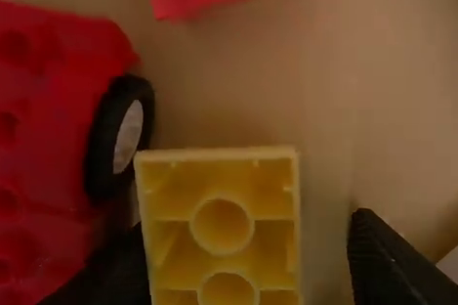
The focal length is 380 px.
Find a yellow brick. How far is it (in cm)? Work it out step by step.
Position in the image: (221, 258)
Edge pixels: (145, 240), (299, 236)
Span in the image = √((299 − 145)² + (240 − 236)²) = 154 px
Real span ≈ 2.9 cm
Distance from the camera = focal length × real span ÷ span in the image = 380 × 2.9 ÷ 154 = 7.2 cm
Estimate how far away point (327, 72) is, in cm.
9.3
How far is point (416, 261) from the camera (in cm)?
6.7
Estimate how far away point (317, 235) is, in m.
0.102
